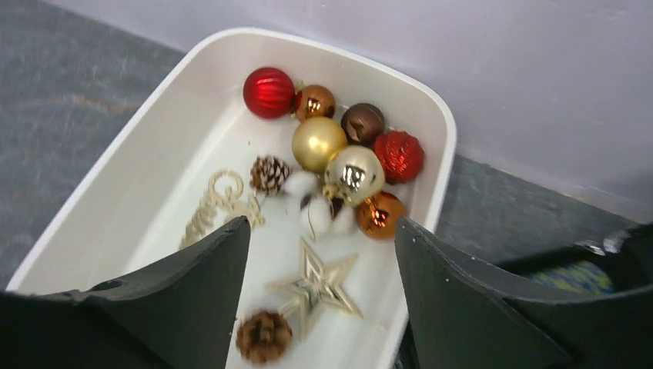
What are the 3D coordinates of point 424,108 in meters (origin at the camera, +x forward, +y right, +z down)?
(0.323, 0.097, -0.075)

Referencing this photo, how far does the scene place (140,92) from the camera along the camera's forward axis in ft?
1.337

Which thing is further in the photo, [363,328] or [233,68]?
[233,68]

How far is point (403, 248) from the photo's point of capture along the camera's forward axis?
13.2 cm

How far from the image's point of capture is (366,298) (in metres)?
0.310

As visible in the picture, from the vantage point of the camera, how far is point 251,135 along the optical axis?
382 mm

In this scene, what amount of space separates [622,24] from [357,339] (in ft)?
1.005

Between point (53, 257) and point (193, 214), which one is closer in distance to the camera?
point (53, 257)

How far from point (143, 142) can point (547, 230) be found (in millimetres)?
413

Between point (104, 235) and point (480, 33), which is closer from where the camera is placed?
point (480, 33)

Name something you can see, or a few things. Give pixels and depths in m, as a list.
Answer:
- pine cone (264, 337): 0.270 m
- gold star (319, 287): 0.313 m
- tray (447, 147): 0.292 m
- red ball (268, 92): 0.348 m
- gold ball (317, 141): 0.323 m

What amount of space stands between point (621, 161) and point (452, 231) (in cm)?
17.0

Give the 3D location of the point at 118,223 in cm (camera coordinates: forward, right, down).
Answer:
(30.6, -19.2, 3.5)

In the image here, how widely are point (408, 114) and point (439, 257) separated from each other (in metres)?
0.267

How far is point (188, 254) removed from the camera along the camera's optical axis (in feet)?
0.323

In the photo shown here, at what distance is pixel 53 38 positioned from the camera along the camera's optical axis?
44.1cm

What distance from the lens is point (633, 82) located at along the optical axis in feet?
0.816

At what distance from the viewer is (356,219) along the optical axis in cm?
32.3
